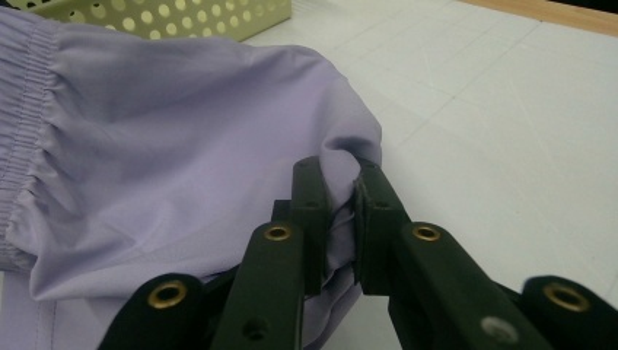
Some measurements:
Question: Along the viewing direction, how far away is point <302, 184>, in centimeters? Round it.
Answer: 9 centimeters

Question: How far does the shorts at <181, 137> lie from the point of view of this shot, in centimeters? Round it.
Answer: 17 centimeters

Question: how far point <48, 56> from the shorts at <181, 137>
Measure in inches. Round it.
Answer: 3 inches

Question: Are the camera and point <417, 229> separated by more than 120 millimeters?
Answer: no

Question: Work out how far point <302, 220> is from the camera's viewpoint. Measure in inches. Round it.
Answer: 3 inches

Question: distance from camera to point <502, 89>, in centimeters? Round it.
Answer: 23 centimeters

